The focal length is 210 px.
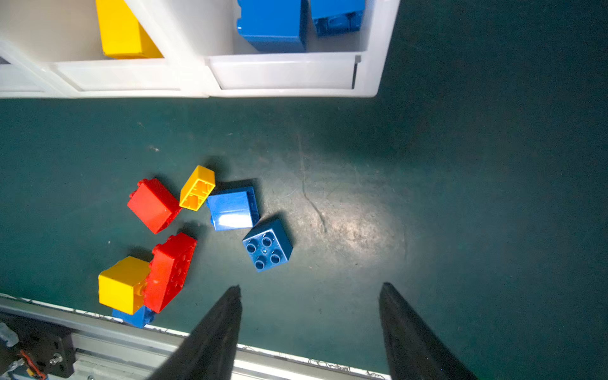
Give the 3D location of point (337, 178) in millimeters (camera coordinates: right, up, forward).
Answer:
(29, -1, 184)

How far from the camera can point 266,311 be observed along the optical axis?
22.5 cm

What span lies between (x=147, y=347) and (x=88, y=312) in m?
0.084

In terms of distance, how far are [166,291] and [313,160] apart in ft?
0.599

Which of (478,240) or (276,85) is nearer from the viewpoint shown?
(276,85)

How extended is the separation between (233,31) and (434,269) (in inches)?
9.87

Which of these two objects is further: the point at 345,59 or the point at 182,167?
the point at 182,167

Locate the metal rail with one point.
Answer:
(288, 370)

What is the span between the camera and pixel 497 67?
15.1 centimetres

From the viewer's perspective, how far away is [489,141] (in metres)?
0.161

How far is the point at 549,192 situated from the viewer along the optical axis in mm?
162

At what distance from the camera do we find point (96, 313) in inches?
10.40

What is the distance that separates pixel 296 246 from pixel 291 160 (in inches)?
3.05

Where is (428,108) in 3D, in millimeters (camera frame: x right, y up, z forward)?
(95, 49, 163)

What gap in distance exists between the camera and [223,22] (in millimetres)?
155

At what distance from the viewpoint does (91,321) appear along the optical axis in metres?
0.271

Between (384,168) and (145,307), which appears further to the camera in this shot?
(145,307)

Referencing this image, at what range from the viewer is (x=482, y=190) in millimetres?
168
